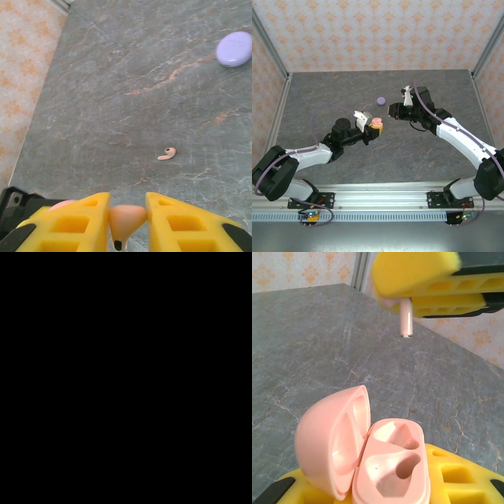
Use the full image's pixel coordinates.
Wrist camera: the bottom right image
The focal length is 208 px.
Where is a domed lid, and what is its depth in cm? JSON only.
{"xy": [330, 439], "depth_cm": 4.9}
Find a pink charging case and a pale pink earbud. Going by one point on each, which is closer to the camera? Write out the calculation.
Pink charging case: pixel (391, 463), depth ≈ 6.1 cm
Pale pink earbud: pixel (406, 320), depth ≈ 10.2 cm
Compare the depths: 6.1 < 10.2
Answer: pink charging case
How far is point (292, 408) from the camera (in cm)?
28.5
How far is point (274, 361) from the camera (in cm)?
34.2
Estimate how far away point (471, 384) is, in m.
0.472
